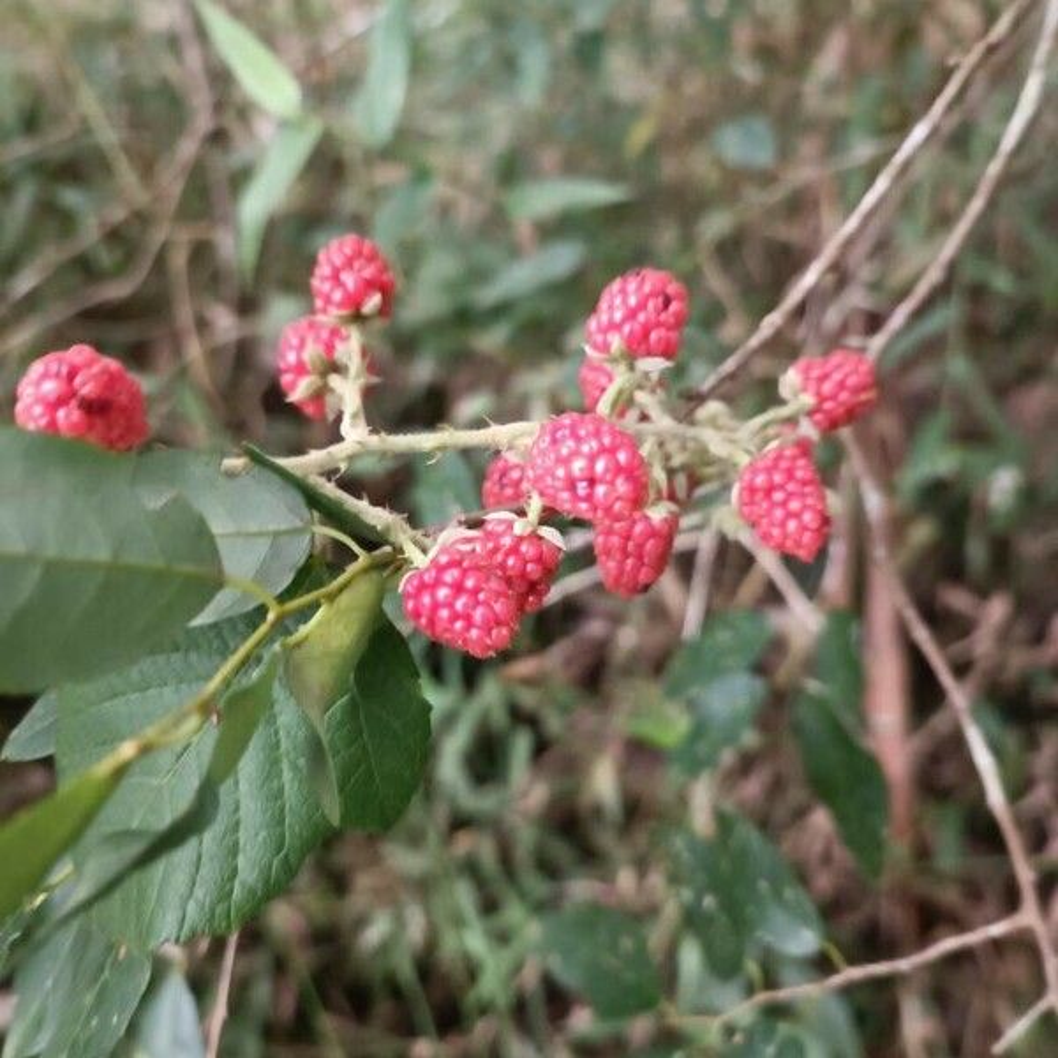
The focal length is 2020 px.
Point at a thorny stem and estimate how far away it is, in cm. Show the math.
Position in the image: (521, 434)
Opposite edges: (224, 461), (801, 413)
Apparent size = √((801 − 224)² + (461 − 413)²) = 579 px
Real size ≈ 7.6 cm
Distance = focal length × real size ÷ apparent size = 2020 × 7.6 ÷ 579 = 26.5 cm
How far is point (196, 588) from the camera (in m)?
0.229
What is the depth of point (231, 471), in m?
0.251
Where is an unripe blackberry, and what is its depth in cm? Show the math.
Position in the image: (81, 399)
Opposite edges: (20, 381), (145, 417)
Apparent size = √((145 − 20)² + (417 − 381)²) = 130 px
Real size ≈ 1.6 cm
Distance = focal length × real size ÷ apparent size = 2020 × 1.6 ÷ 130 = 24.9 cm
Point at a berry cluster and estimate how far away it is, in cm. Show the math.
Position in the image: (551, 468)
Opposite edges: (22, 390), (819, 475)
Apparent size = √((819 − 22)² + (475 − 390)²) = 802 px
Real size ≈ 10.8 cm
Distance = focal length × real size ÷ apparent size = 2020 × 10.8 ÷ 802 = 27.2 cm
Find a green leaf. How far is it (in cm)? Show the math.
Position in the image: (173, 794)
Opposite edges: (170, 642), (212, 931)
Apparent size = √((212 − 170)² + (931 − 642)²) = 292 px
Real size ≈ 3.8 cm
Distance = focal length × real size ÷ apparent size = 2020 × 3.8 ÷ 292 = 26.3 cm
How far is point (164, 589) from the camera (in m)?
0.226
